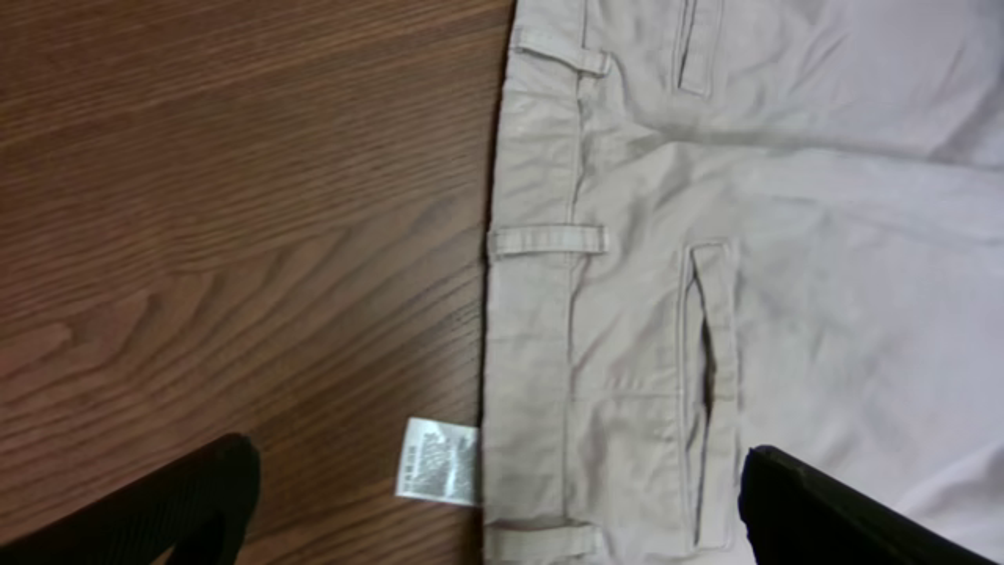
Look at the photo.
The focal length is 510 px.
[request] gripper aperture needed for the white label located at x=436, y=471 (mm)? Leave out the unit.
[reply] 36
